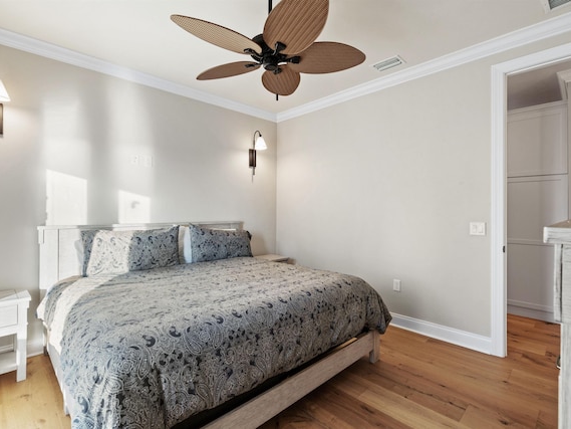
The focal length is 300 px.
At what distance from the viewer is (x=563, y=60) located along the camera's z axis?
222 centimetres

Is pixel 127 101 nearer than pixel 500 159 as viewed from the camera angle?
No

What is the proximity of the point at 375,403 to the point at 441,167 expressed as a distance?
2089 mm

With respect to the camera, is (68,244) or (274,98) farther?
(274,98)

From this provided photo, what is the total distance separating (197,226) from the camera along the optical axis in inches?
126

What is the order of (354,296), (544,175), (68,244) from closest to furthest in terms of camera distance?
(354,296), (68,244), (544,175)

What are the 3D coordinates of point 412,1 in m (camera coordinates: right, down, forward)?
(0.86, -1.43, 2.00)

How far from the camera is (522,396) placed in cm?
195

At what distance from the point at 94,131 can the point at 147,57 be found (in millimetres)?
844

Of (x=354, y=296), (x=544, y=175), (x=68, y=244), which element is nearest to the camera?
(x=354, y=296)

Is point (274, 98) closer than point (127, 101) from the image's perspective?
No

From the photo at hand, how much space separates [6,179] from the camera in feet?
7.91

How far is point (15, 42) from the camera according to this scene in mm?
2430

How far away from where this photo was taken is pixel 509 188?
3636 millimetres

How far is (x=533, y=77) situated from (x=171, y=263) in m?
3.97

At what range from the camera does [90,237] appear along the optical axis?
8.30 ft

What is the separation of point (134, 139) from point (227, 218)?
1384 millimetres

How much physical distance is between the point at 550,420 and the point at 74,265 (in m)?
3.57

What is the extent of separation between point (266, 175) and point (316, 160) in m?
0.82

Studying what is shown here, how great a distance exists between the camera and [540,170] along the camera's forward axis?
11.1 ft

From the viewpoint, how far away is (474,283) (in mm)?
2614

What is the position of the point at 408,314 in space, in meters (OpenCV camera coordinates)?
(1.27, 1.03, 3.05)

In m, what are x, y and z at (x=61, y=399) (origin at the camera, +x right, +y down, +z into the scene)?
(-1.45, 1.20, 1.95)
